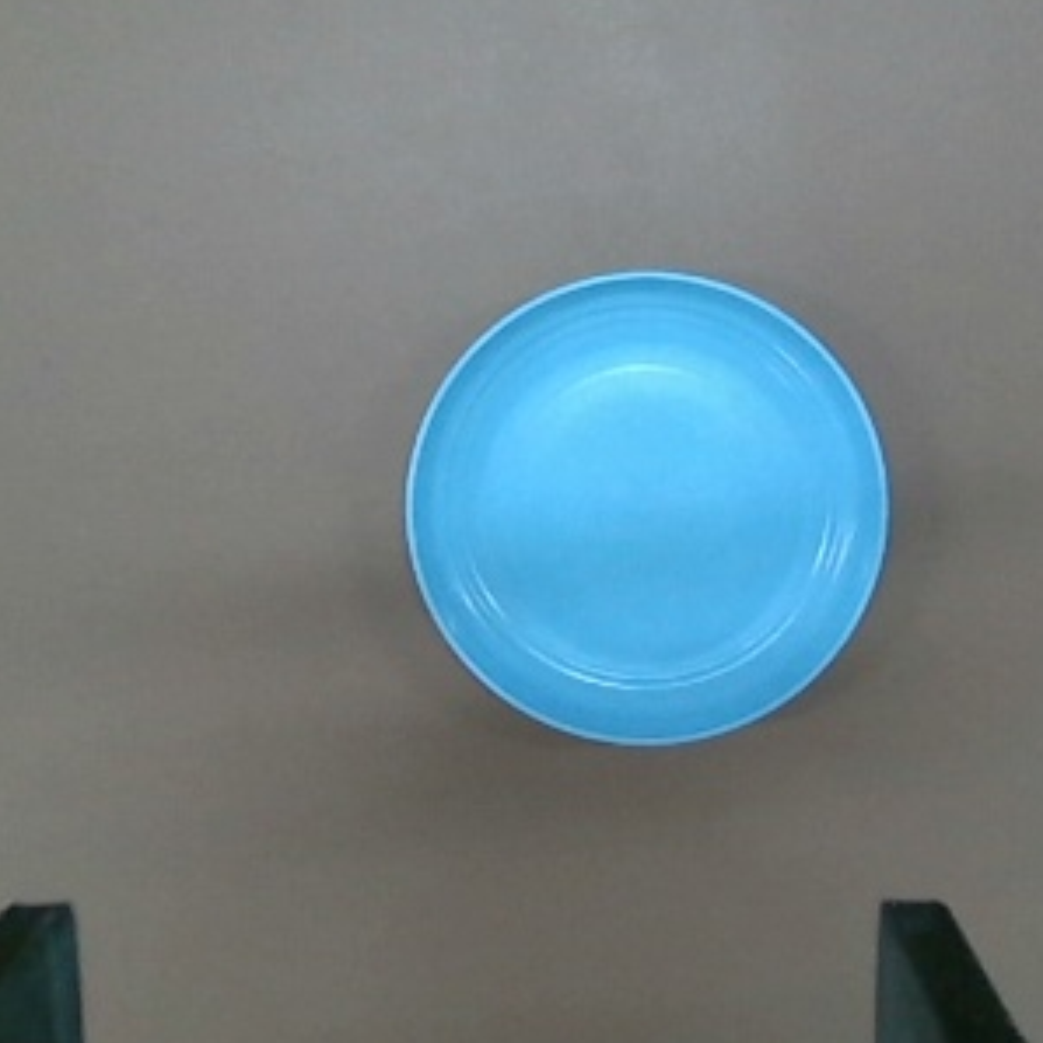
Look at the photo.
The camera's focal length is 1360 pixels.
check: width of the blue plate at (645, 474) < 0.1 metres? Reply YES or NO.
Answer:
NO
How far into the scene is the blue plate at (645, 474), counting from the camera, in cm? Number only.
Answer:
57.2
